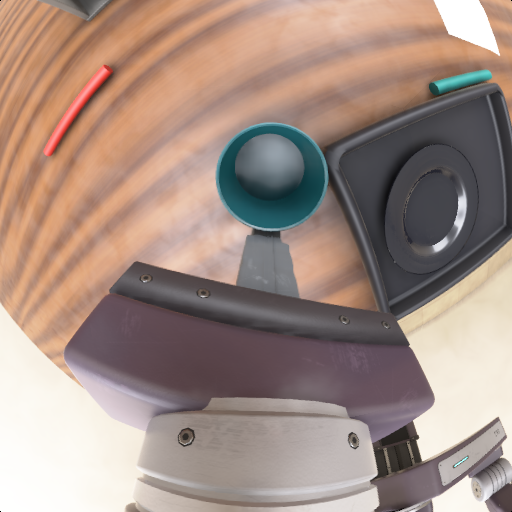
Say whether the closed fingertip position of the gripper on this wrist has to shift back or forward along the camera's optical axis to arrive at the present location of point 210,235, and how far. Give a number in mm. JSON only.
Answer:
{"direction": "forward", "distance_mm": 49}

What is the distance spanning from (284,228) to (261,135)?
0.10m

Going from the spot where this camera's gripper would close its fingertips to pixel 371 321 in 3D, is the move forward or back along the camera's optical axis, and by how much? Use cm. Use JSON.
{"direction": "back", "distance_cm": 11.0}

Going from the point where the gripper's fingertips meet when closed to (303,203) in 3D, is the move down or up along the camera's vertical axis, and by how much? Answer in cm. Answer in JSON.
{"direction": "up", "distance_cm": 2.1}

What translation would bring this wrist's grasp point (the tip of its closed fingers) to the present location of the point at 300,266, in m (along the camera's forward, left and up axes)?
(0.063, -0.044, -0.030)

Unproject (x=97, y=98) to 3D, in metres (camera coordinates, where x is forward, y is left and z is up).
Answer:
(0.154, 0.181, 0.179)

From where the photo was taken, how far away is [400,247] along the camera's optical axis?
20.6 cm

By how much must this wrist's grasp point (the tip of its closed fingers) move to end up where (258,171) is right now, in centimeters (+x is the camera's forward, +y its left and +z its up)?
(1.2, 0.5, 6.2)

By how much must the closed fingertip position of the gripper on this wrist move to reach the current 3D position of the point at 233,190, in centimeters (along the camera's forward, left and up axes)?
(-1.7, 2.5, 3.4)

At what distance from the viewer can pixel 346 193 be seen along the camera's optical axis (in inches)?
6.73

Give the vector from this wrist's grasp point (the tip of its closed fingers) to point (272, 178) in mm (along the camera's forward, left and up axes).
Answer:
(14, -9, 56)

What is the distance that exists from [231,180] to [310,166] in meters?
0.07

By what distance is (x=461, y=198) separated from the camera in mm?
175

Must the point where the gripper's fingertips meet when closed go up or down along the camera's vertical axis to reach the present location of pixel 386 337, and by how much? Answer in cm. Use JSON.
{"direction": "down", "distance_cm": 4.9}

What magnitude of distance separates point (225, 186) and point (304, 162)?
0.09 metres

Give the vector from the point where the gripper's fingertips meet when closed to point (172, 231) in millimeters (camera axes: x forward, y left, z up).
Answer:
(48, 101, 9)

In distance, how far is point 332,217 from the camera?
0.715 feet

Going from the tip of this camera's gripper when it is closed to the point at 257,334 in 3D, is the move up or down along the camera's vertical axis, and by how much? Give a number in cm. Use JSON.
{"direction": "down", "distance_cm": 4.0}

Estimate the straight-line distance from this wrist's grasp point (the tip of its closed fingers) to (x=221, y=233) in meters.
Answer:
0.07

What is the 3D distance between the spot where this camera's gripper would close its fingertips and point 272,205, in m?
0.03
